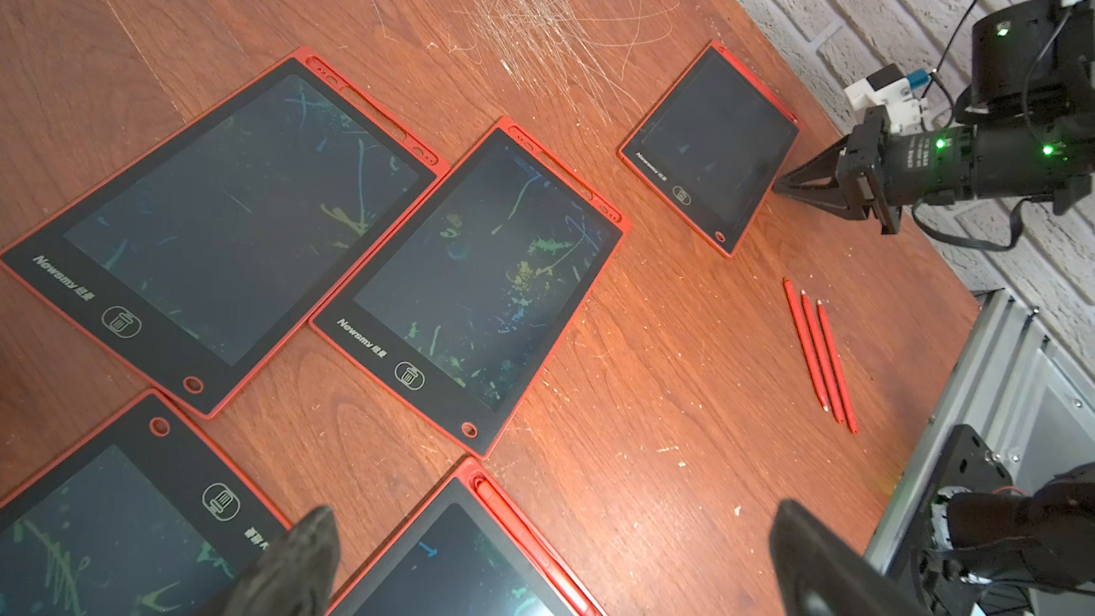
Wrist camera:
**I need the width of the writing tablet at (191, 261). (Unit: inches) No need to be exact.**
6 inches, roughly.

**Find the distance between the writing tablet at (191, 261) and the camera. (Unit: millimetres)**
274 millimetres, roughly.

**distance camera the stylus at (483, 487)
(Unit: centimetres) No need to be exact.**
Somewhere near 29 centimetres.

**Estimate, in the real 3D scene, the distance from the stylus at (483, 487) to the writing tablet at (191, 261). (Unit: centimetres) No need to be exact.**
Approximately 23 centimetres.

